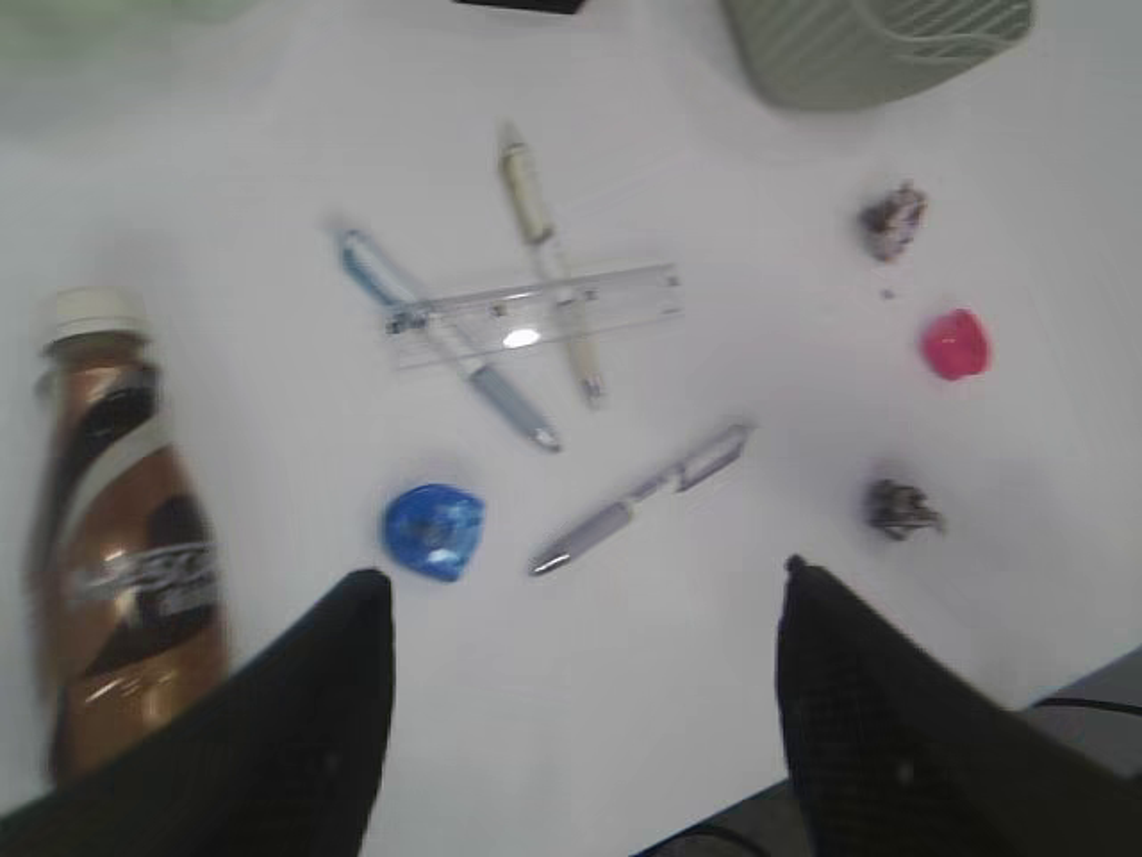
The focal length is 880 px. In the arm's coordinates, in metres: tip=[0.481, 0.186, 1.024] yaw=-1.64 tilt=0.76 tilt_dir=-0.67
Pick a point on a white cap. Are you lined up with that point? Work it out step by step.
White cap: at (81, 311)
Going straight down, the gripper lands at: (260, 614)
Error right in the picture ≈ -0.073 m
Error up in the picture ≈ 0.100 m
Picture right, in the arm's axes = (cos(yaw), sin(yaw)) = (cos(-1.64), sin(-1.64)) = (-0.069, -0.998)
Picture up, in the arm's axes = (-sin(yaw), cos(yaw)) = (0.998, -0.069)
Move = error right × picture right + error up × picture up = -0.073 × (-0.069, -0.998) + 0.100 × (0.998, -0.069) = (0.105, 0.066) m
Target = tip + move = (0.481, 0.186) + (0.105, 0.066) = (0.586, 0.252) m
Length of the move = √(0.105² + 0.066²) = 0.124 m
Lined up (within 0.02 m)? 0.124 ≥ 0.02, so no
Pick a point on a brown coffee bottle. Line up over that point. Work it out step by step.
Brown coffee bottle: at (125, 575)
Going straight down, the gripper lands at: (260, 614)
Error right in the picture ≈ -0.050 m
Error up in the picture ≈ 0.012 m
Picture right, in the arm's axes = (cos(yaw), sin(yaw)) = (cos(-1.64), sin(-1.64)) = (-0.069, -0.998)
Picture up, in the arm's axes = (-sin(yaw), cos(yaw)) = (0.998, -0.069)
Move = error right × picture right + error up × picture up = -0.050 × (-0.069, -0.998) + 0.012 × (0.998, -0.069) = (0.015, 0.049) m
Target = tip + move = (0.481, 0.186) + (0.015, 0.049) = (0.496, 0.235) m
Length of the move = √(0.015² + 0.049²) = 0.051 m
Lined up already (within 0.02 m)? 0.051 ≥ 0.02, so no
